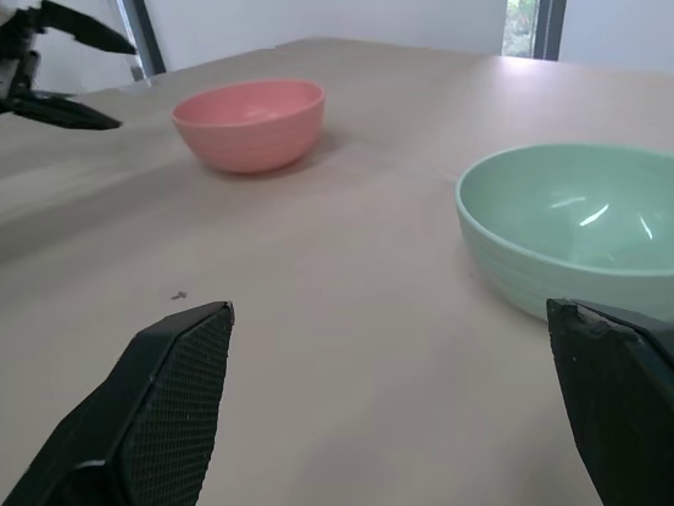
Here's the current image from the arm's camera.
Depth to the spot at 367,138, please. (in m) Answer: approximately 0.464 m
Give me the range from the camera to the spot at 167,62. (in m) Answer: approximately 1.008 m
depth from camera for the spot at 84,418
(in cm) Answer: approximately 6.2 cm
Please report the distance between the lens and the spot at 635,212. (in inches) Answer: approximately 10.3 in
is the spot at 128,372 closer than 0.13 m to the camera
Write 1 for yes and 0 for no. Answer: 1
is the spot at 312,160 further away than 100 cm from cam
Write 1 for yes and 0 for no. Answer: 0
